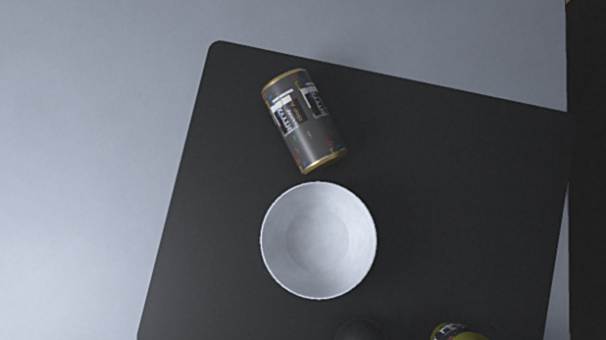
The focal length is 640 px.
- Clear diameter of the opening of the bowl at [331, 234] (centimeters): 13.4
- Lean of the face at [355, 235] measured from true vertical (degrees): 43
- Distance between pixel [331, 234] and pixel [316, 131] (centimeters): 14.0
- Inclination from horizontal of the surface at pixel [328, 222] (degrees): 0
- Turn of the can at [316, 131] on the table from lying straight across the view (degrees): 63
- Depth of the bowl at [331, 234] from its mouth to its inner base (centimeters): 6.5
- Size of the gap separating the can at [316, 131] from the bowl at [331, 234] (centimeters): 1.6
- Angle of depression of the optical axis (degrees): 83
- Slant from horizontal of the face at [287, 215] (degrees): 48
